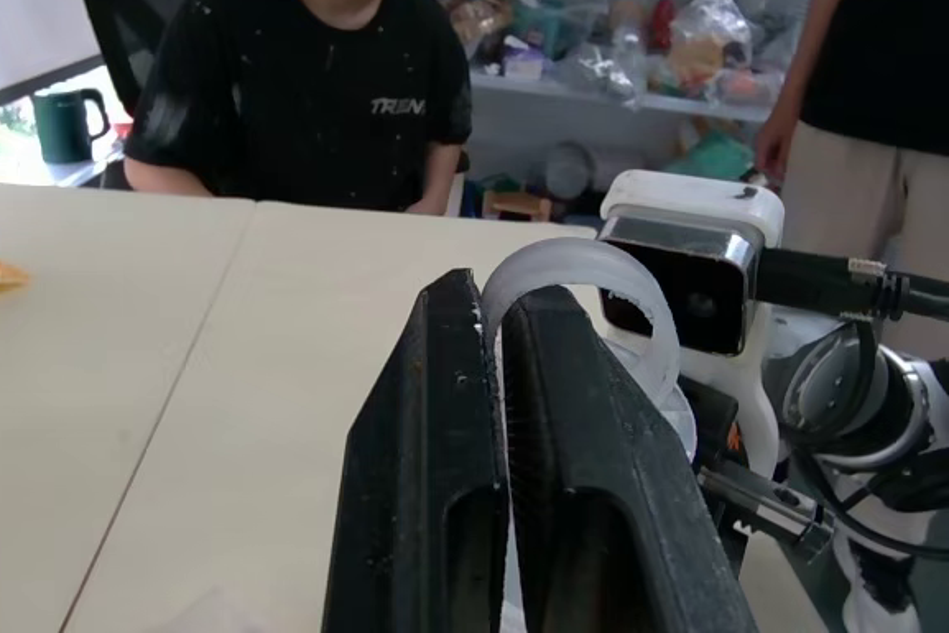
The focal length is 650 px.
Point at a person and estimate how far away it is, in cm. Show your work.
Location: (326, 60)
Edges: (179, 9), (454, 31)
Size in pixels = √((454 − 179)² + (31 − 9)²) = 276 px
True size ≈ 40.1 cm
Depth = focal length × true size / size in pixels = 650 × 40.1 / 276 = 94.4 cm
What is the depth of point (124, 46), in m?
1.085
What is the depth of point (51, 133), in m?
1.385
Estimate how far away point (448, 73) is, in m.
1.018
